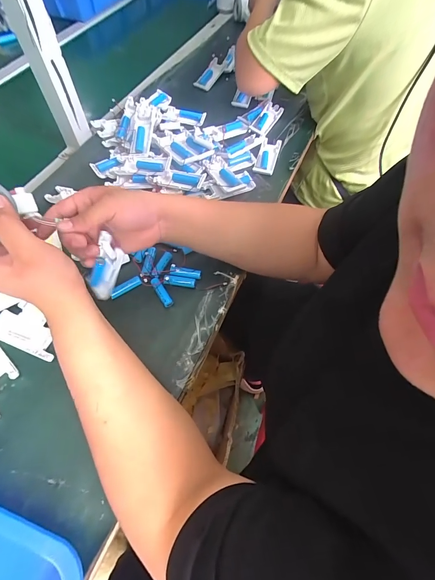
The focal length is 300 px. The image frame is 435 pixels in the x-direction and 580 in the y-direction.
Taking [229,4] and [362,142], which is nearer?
[362,142]

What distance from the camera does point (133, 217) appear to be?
356 mm

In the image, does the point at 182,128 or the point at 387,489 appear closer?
the point at 387,489

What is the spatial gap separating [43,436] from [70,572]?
14.2 centimetres

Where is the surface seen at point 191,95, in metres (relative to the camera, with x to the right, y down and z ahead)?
(-0.062, -0.462, 0.702)

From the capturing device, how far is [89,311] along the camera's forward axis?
31.8 centimetres

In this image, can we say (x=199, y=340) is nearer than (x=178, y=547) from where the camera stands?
No

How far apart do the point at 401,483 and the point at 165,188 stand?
0.499m

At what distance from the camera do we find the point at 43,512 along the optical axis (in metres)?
0.324

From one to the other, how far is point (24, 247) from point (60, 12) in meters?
1.054

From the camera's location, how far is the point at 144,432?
0.296m

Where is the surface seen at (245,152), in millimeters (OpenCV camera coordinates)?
(55, -274, 590)

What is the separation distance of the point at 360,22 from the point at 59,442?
2.427ft

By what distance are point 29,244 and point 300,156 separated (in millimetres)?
540

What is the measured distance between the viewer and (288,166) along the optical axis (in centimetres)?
59.1

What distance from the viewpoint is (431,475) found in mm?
174

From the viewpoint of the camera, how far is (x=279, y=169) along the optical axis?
1.914ft

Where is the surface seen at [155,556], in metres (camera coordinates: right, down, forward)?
(-0.056, 0.241, 0.267)

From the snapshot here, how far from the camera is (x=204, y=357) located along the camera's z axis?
1.370 ft

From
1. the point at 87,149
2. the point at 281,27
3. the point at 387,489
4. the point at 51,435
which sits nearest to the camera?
the point at 387,489

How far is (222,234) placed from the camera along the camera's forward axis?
40.5 centimetres

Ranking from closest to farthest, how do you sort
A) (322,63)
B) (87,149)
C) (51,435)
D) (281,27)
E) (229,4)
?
(51,435), (281,27), (322,63), (87,149), (229,4)

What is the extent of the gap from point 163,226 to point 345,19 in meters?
0.434
